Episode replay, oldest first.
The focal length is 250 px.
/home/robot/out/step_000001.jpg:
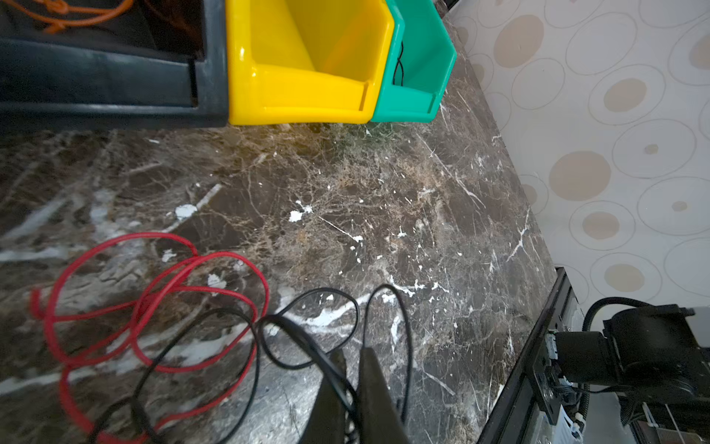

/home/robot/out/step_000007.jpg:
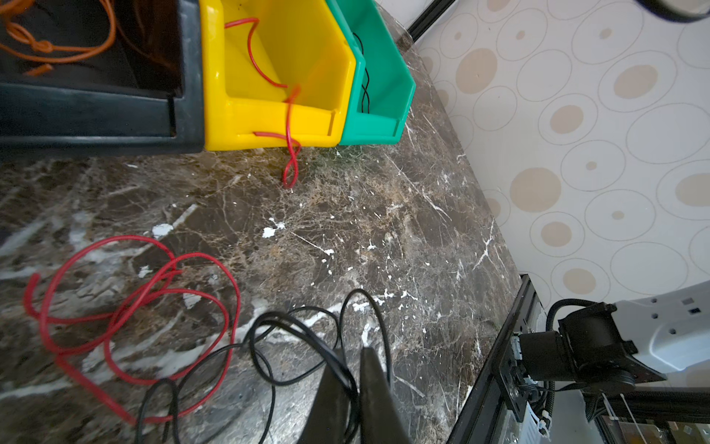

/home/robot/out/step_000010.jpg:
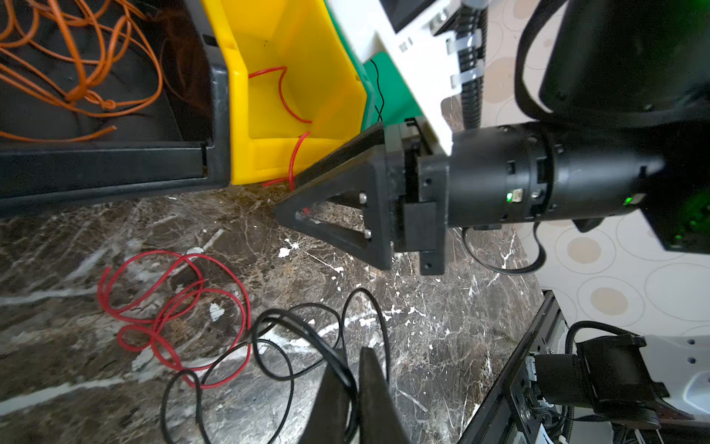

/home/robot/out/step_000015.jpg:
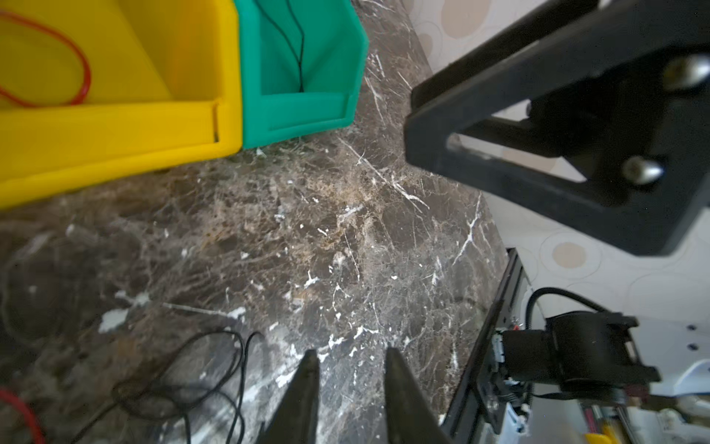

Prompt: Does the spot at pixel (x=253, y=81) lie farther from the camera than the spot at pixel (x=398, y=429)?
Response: yes

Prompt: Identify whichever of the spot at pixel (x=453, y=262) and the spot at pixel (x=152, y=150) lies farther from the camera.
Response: the spot at pixel (x=453, y=262)

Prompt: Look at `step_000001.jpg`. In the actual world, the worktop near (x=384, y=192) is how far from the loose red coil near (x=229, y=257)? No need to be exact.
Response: roughly 0.15 metres

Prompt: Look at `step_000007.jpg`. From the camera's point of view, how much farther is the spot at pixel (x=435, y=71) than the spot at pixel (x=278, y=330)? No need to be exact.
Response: roughly 0.58 metres

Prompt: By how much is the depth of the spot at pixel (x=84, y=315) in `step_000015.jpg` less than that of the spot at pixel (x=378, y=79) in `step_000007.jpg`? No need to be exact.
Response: 0.20 metres

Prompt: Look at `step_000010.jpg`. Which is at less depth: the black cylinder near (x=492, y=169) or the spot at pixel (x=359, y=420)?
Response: the spot at pixel (x=359, y=420)

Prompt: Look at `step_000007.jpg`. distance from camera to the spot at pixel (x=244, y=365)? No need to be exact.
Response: roughly 0.14 metres

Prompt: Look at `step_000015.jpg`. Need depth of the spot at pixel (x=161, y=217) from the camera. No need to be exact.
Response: roughly 0.14 metres

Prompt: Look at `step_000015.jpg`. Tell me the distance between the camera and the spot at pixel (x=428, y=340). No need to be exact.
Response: roughly 0.28 metres

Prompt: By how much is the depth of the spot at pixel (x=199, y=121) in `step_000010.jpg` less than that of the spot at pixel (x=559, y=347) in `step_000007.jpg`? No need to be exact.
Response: 0.20 metres

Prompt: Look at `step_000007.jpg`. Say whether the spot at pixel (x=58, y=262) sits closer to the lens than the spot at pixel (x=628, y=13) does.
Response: yes

